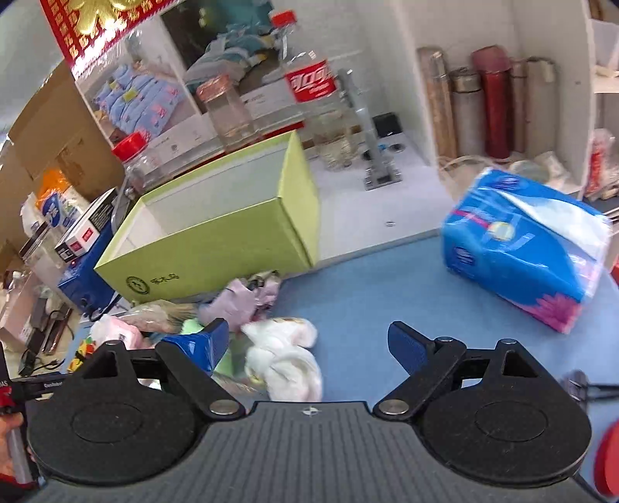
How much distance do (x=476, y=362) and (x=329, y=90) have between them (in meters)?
0.341

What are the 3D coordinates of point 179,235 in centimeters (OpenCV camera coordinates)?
(-13.0, -1.7, 26.5)

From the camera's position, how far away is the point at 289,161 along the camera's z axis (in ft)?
0.908

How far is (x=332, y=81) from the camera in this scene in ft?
1.041

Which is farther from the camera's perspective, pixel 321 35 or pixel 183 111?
pixel 183 111

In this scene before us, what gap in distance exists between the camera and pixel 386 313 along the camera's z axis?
23.2 cm

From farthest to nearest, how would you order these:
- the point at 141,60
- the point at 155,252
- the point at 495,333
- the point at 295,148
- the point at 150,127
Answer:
1. the point at 150,127
2. the point at 141,60
3. the point at 295,148
4. the point at 155,252
5. the point at 495,333

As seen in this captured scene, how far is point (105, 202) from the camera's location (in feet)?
1.411

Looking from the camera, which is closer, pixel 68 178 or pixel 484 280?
pixel 484 280

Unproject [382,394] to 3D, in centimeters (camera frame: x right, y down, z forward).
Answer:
(5.2, 10.3, 18.6)

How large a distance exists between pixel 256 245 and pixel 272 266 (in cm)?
2.9

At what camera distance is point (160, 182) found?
1.366 feet

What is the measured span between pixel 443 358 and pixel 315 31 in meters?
0.491

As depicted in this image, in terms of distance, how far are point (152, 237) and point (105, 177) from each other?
0.274m

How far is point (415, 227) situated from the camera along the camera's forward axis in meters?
0.272

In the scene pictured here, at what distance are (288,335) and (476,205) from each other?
0.175 metres

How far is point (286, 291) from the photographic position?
0.946ft

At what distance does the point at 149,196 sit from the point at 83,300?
0.219m

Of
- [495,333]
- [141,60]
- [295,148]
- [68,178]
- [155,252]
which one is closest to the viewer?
[495,333]

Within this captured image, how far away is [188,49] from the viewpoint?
35.8 centimetres

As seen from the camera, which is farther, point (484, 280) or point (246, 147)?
point (246, 147)

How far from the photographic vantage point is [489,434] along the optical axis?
40mm

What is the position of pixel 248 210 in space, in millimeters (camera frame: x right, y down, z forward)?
(-52, -35, 233)
